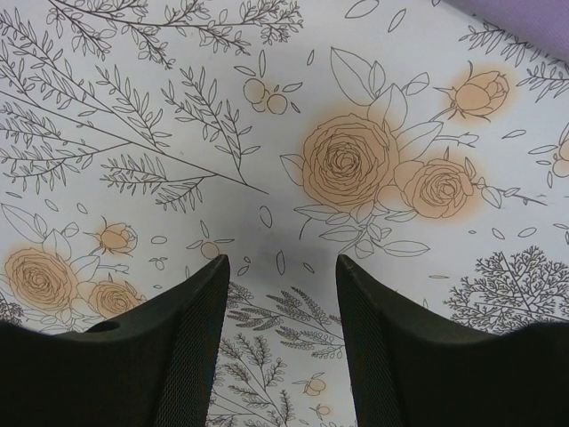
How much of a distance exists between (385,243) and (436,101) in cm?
6.3

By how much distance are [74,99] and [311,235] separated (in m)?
0.12

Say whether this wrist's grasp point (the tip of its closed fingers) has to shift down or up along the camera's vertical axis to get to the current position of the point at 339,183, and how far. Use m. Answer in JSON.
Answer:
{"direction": "up", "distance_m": 0.034}

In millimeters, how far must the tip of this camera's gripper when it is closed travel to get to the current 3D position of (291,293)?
32

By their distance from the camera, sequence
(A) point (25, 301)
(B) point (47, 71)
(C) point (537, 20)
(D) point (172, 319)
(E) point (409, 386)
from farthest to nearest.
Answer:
(A) point (25, 301)
(B) point (47, 71)
(C) point (537, 20)
(D) point (172, 319)
(E) point (409, 386)

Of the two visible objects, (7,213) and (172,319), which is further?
(7,213)

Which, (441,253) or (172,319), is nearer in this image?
(172,319)

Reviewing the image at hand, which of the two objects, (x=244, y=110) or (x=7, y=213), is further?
(x=7, y=213)

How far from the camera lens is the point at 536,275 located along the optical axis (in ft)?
0.52

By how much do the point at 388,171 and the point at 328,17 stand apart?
64mm

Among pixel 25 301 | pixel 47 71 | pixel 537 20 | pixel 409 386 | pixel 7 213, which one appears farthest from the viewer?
pixel 25 301

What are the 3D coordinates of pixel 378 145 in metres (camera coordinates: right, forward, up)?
(0.039, 0.144, 0.030)

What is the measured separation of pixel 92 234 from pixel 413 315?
15.5cm

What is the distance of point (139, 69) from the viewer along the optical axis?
141mm

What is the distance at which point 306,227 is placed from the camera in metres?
0.16

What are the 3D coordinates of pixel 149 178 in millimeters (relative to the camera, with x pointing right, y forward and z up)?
(-61, 158, 18)

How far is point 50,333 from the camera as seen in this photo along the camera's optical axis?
0.20 m

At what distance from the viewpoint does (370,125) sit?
141mm

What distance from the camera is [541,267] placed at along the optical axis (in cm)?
15.8

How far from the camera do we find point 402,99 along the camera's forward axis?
13.7cm

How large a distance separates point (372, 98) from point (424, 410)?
0.11 meters

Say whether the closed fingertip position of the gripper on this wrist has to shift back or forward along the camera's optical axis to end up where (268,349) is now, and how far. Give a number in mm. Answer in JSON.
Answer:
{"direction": "forward", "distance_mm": 41}

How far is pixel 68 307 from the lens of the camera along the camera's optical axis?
7.53 inches

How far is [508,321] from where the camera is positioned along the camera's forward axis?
0.17 metres

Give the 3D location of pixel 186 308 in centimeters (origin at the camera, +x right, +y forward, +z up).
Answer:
(-2.5, 8.8, -2.3)

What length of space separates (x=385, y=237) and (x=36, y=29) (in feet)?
0.56

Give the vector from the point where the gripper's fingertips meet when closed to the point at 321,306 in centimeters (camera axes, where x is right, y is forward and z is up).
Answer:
(2.0, 2.7, -2.6)
